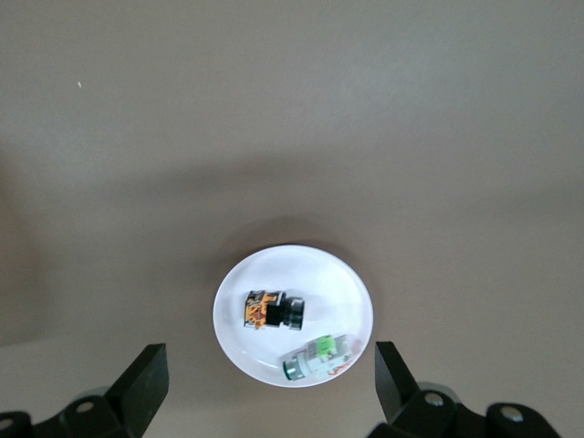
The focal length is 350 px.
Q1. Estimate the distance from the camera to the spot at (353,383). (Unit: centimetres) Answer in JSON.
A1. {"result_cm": 44.7}

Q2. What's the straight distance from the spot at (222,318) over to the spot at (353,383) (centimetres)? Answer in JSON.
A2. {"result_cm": 18.8}

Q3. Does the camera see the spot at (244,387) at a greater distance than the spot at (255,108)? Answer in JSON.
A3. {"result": true}

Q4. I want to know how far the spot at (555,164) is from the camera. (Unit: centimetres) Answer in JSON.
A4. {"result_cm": 37.1}

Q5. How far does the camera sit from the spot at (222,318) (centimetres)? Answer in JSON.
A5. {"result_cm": 41.6}

